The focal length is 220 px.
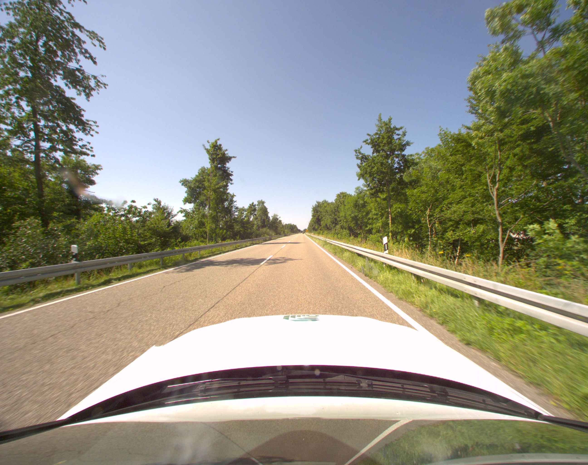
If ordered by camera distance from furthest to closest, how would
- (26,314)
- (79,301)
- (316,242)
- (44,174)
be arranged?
1. (316,242)
2. (44,174)
3. (79,301)
4. (26,314)

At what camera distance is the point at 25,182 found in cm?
1100

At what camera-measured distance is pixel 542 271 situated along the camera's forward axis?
5.19 m

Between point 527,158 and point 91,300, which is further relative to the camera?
point 527,158

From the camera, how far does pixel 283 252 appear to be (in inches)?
665

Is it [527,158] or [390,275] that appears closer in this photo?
[390,275]

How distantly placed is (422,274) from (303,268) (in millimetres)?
4869

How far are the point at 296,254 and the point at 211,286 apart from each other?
9.15m

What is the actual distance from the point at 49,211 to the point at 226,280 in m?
10.8

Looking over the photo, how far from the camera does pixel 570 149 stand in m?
6.00

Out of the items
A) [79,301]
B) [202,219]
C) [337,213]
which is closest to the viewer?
[79,301]

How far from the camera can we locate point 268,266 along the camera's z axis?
32.2 feet

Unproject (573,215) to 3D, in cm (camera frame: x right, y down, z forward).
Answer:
(1124, -62, 897)

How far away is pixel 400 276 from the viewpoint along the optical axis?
19.1 ft

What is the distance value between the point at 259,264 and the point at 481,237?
10.1m

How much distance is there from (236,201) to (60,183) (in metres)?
32.5

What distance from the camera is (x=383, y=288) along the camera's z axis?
5.75m

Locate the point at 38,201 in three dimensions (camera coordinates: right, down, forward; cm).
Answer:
(-1224, -136, 1037)

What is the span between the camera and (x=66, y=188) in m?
24.8

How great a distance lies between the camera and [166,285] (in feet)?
21.8

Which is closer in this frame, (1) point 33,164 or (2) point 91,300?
(2) point 91,300

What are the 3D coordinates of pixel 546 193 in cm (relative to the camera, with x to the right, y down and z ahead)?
(1184, -178, 1048)

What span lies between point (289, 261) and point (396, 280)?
21.1 ft
